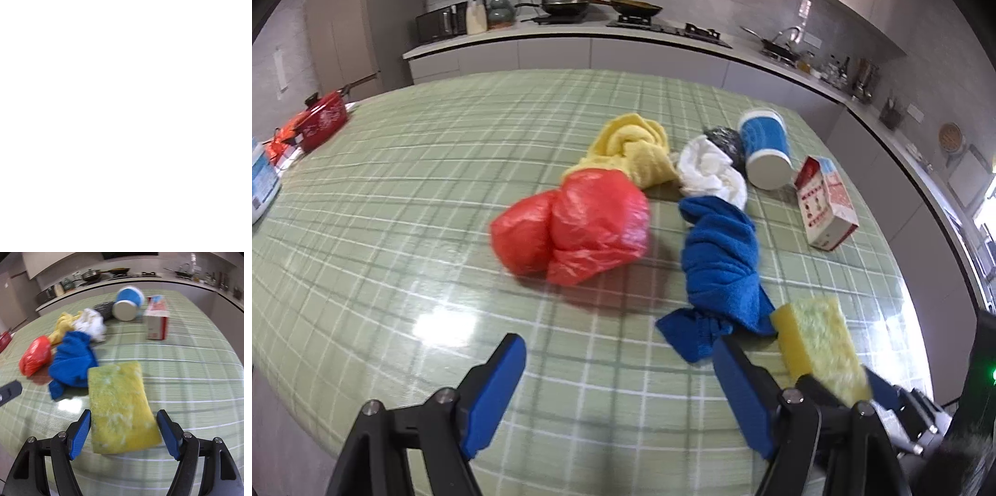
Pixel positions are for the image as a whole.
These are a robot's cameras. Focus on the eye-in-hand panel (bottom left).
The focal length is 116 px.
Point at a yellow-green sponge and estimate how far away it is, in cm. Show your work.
Pixel: (121, 407)
Edges: (91, 412), (148, 403)
Span in the image = sqrt((148 - 91)**2 + (412 - 403)**2) = 58 px
Actual span ~ 5.8 cm
Distance = focal length * actual span / span in the image = 116 * 5.8 / 58 = 11.6 cm
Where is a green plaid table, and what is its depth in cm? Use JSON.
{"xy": [197, 383], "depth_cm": 12.9}
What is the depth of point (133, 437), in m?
0.096
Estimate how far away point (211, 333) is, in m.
0.180
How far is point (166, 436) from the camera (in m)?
0.082
